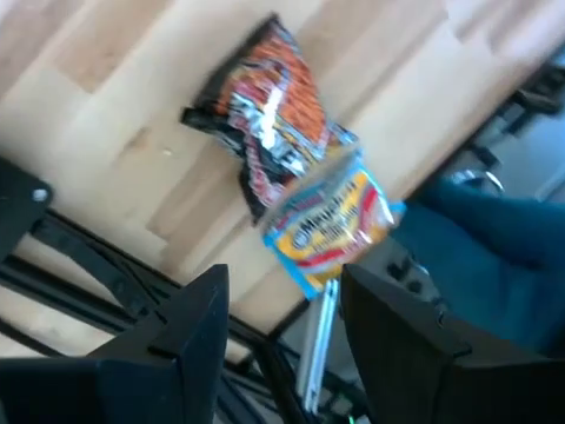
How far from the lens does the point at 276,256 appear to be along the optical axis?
385 mm

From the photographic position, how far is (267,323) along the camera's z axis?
464 millimetres

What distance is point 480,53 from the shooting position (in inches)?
16.65

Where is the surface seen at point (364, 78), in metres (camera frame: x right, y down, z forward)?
(0.078, -0.129, 0.375)

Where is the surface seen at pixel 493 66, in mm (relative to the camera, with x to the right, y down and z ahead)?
(231, -160, 439)

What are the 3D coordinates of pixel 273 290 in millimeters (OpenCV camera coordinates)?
(-11, 91, 445)

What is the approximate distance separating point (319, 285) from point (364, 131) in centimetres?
17.3

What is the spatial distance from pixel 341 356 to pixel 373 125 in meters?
0.339

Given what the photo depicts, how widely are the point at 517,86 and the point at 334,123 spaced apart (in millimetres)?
242

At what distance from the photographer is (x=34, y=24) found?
0.243m

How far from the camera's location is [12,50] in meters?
0.243

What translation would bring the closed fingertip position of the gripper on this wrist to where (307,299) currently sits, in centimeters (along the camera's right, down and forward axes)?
(2.9, 8.6, 35.5)

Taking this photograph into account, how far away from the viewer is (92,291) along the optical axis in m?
0.329

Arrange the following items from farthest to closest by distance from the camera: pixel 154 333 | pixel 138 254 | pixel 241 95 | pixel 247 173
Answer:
pixel 138 254 → pixel 247 173 → pixel 241 95 → pixel 154 333

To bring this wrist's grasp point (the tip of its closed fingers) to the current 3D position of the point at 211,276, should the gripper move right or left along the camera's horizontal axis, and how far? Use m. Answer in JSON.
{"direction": "left", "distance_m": 0.019}

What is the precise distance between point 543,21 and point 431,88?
0.152 m

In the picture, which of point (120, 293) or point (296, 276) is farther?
point (296, 276)

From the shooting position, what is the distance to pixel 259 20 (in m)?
0.309

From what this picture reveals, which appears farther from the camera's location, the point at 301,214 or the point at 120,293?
the point at 301,214

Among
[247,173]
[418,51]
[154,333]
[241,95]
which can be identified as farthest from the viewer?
[418,51]

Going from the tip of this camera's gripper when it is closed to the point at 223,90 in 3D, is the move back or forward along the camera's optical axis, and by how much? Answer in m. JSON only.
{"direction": "forward", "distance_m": 0.168}

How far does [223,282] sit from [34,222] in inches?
9.90

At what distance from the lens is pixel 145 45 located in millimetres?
280

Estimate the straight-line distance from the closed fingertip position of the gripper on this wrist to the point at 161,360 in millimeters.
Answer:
57

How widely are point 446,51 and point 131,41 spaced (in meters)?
0.309

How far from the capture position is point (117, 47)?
272 mm

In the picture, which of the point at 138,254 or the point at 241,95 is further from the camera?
the point at 138,254
